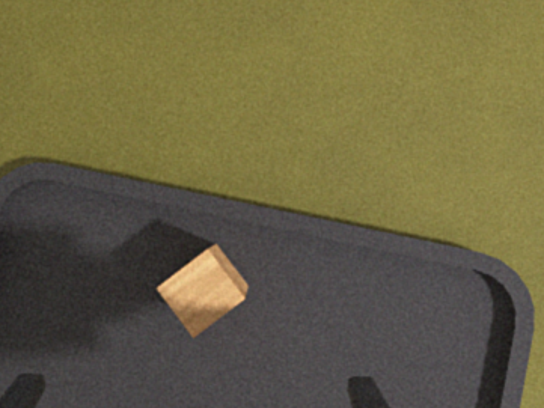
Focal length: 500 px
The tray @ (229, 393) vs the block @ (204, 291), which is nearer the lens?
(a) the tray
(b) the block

(b)

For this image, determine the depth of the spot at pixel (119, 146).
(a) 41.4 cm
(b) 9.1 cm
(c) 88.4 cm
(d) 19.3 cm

(d)

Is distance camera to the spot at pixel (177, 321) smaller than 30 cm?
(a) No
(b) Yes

(b)

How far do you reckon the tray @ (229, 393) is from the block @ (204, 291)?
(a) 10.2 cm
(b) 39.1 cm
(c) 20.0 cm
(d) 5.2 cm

(d)

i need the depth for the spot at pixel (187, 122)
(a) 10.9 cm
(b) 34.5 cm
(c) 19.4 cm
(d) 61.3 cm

(c)

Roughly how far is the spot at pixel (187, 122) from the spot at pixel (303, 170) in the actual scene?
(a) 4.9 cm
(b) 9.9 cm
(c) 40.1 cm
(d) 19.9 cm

(a)

